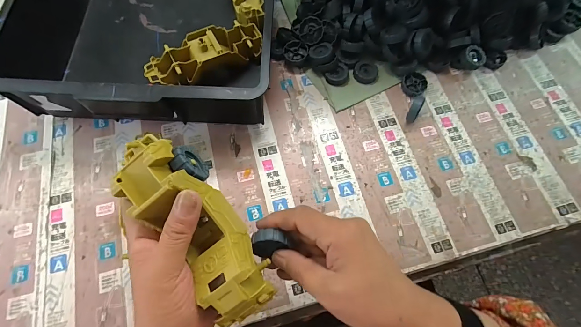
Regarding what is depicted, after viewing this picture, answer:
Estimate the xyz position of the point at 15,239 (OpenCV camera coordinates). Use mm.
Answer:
(-353, 97, 362)

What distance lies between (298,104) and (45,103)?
35.0 cm

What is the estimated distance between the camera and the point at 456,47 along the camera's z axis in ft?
1.498

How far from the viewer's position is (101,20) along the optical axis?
482 mm

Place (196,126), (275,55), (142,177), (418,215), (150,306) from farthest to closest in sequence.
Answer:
(275,55), (196,126), (418,215), (142,177), (150,306)

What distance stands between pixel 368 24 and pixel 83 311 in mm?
544

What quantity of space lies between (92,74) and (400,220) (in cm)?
50.6

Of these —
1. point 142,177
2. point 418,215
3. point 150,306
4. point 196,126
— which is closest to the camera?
point 150,306

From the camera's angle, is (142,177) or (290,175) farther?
(290,175)

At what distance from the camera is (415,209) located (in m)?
0.390

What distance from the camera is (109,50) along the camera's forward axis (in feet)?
1.516

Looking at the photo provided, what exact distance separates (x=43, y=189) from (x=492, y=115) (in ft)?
2.174

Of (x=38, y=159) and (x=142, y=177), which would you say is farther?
(x=38, y=159)

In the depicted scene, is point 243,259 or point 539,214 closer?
point 243,259

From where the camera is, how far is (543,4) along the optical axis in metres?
0.456

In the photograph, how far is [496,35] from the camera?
0.461 m

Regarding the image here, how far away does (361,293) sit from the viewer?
0.207m

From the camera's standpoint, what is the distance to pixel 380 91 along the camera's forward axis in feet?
1.488

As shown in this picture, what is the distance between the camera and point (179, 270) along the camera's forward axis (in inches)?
8.40

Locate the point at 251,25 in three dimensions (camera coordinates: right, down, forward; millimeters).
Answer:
(-62, -218, 447)

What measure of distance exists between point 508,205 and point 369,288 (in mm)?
311

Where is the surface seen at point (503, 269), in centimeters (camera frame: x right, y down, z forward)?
(72.5, 36.0, 96.4)

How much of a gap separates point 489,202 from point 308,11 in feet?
1.278
